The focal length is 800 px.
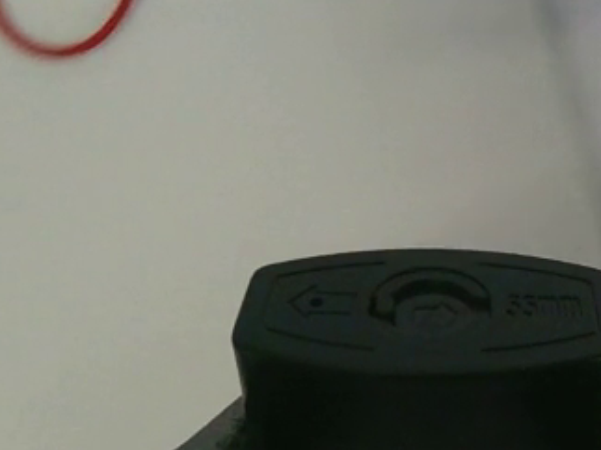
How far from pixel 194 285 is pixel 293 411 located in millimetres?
353

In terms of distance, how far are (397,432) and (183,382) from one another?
0.350m

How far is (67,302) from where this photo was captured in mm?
425

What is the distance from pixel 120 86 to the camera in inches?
18.41

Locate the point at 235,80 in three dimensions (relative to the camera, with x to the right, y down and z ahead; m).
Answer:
(-0.037, -0.086, 0.508)

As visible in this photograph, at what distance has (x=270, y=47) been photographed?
0.529 meters

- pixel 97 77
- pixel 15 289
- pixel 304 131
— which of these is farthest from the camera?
pixel 304 131

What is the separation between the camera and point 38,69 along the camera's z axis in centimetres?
44.5

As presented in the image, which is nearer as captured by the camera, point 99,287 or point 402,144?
point 99,287

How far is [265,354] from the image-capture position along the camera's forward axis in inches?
4.44

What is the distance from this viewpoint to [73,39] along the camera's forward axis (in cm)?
45.8

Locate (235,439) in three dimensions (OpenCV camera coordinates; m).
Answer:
(-0.009, 0.031, 0.115)

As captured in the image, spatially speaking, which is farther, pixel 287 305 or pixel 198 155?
pixel 198 155

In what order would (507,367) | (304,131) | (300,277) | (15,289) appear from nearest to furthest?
(507,367) < (300,277) < (15,289) < (304,131)

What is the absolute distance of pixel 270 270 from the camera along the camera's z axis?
12.6 cm

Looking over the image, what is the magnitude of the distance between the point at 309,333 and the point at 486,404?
2.7 centimetres

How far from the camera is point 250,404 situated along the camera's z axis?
0.397 ft

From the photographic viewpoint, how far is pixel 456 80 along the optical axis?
0.618 m

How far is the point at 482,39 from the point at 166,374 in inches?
14.83

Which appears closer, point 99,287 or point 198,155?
point 99,287

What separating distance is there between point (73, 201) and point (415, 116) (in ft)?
0.843

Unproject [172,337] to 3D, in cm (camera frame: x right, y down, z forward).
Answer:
(-6.8, 6.2, 45.1)
